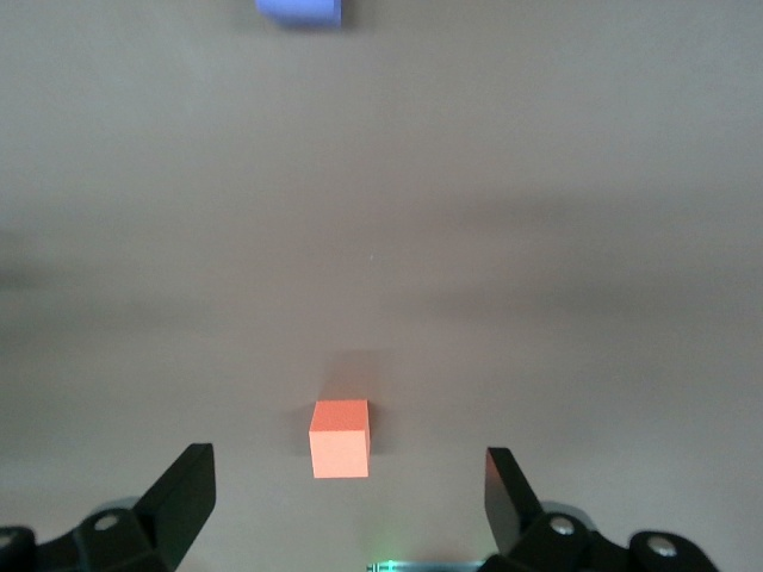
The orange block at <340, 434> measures 6.2cm across.
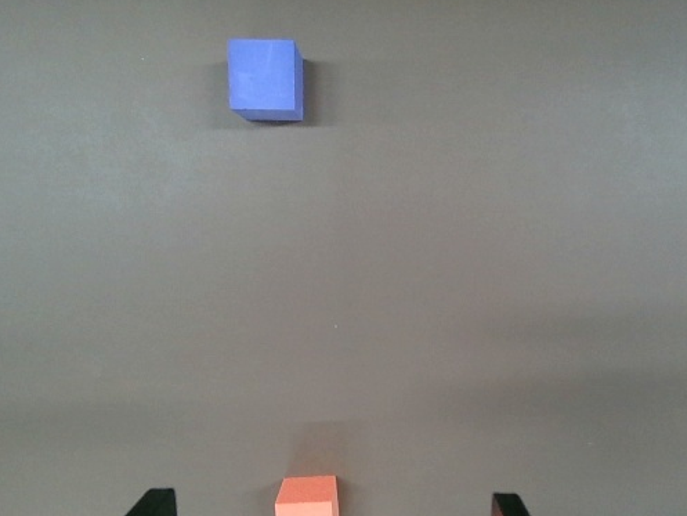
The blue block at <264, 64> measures 6.3cm across.
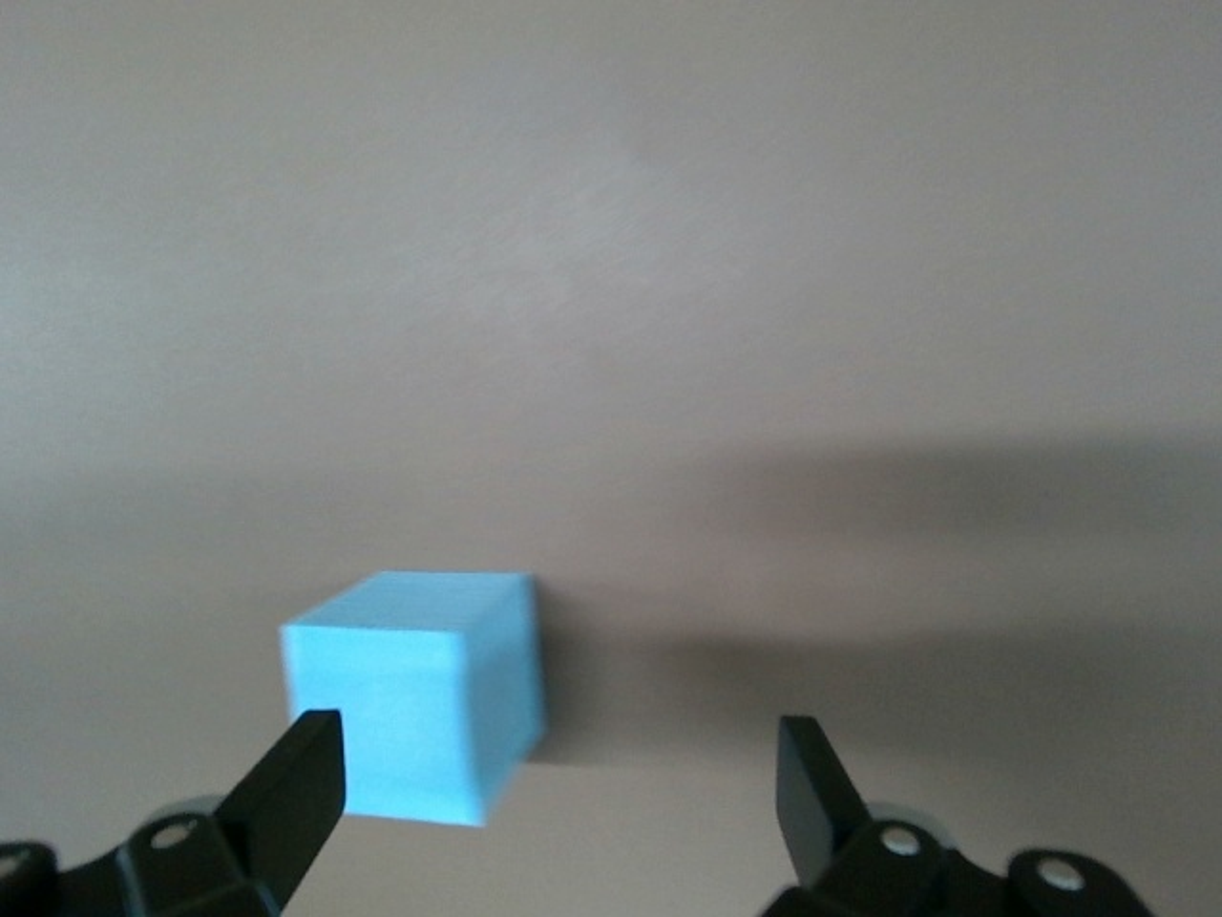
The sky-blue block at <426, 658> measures 8.2cm across.
